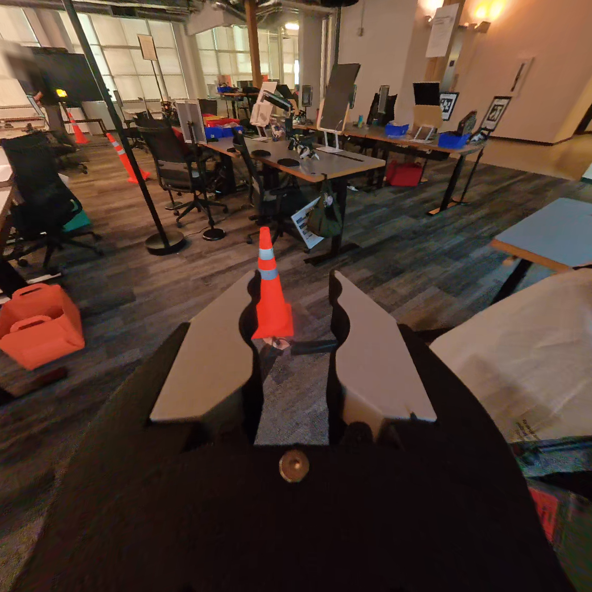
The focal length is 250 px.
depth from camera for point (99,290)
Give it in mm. approximately 2045 millimeters
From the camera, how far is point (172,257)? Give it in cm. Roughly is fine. approximately 242 centimeters
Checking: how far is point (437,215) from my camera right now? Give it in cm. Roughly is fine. approximately 311 centimeters
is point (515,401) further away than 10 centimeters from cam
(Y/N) Y
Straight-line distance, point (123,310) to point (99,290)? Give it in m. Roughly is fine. approximately 0.40 meters
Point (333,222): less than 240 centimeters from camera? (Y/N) Y
